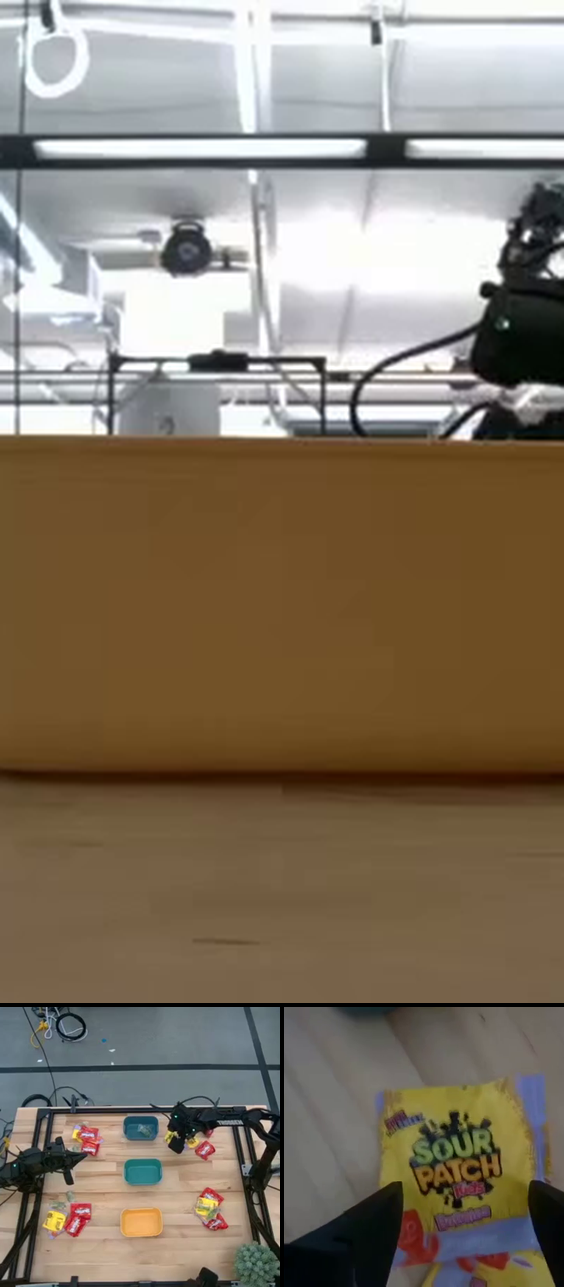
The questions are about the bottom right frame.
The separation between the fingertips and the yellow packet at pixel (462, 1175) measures 7 mm.
